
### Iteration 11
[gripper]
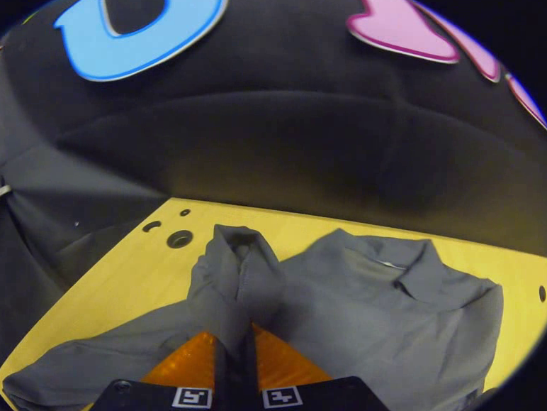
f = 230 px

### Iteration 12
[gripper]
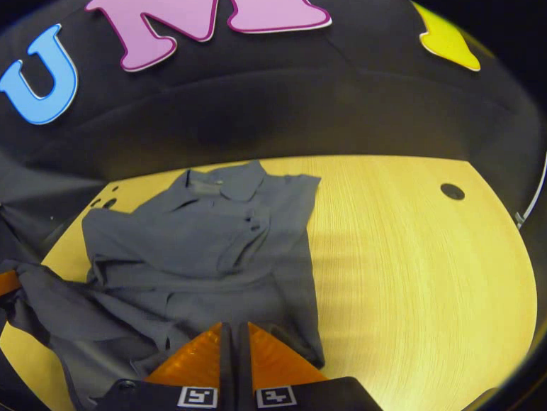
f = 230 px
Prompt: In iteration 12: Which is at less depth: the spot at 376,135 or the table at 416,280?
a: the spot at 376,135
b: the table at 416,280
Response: b

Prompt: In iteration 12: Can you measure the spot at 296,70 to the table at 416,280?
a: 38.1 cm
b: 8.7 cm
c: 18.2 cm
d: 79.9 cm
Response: a

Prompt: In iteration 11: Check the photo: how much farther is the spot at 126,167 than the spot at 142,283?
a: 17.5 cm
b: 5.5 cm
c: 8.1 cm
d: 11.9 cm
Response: d

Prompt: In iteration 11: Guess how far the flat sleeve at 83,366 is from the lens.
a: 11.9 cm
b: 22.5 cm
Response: a

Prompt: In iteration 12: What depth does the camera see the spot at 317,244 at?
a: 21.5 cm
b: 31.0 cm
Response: b

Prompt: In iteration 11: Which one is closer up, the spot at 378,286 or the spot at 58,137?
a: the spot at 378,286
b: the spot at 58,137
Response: a

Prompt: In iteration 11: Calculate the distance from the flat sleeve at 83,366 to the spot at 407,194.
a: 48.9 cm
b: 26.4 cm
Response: a

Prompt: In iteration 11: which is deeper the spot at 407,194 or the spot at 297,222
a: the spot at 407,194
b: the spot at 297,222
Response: b

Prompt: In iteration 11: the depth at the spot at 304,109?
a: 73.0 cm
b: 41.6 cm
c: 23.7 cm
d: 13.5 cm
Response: c

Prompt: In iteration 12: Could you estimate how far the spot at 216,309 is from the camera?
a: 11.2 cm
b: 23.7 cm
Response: b

